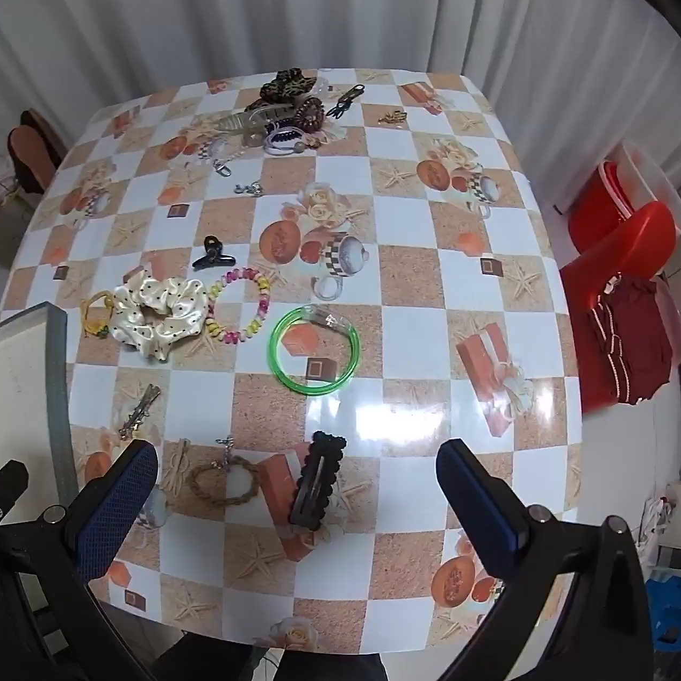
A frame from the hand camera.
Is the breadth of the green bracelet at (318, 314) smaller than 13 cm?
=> Yes.
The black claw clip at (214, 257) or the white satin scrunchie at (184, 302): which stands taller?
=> The white satin scrunchie.
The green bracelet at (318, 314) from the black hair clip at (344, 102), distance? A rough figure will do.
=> Approx. 34 cm.
